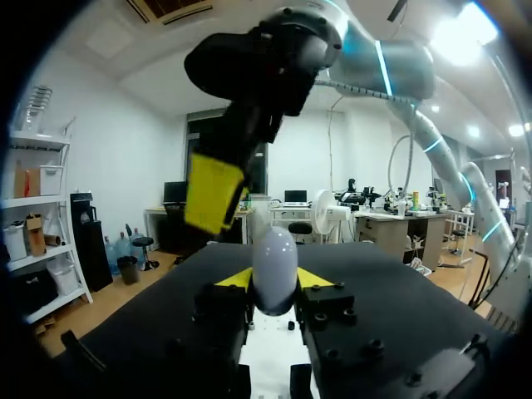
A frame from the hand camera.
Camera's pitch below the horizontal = 2 degrees
